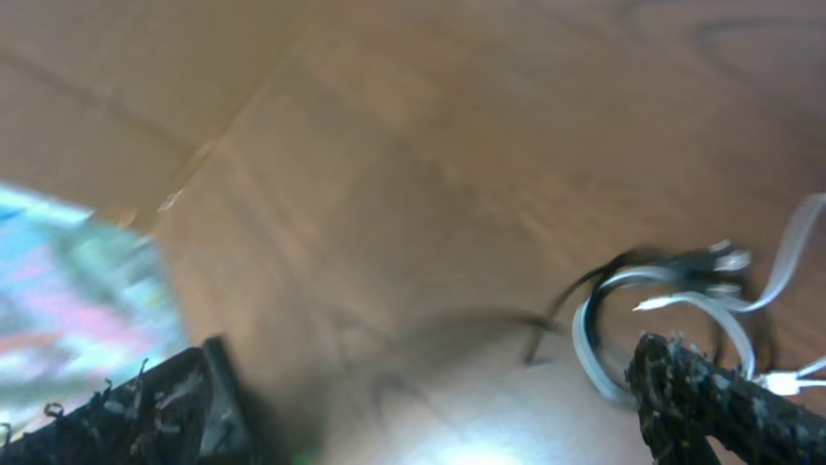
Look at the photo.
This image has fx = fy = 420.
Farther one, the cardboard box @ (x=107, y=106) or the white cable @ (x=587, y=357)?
the cardboard box
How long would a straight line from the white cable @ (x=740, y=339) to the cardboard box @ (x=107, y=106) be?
866 mm
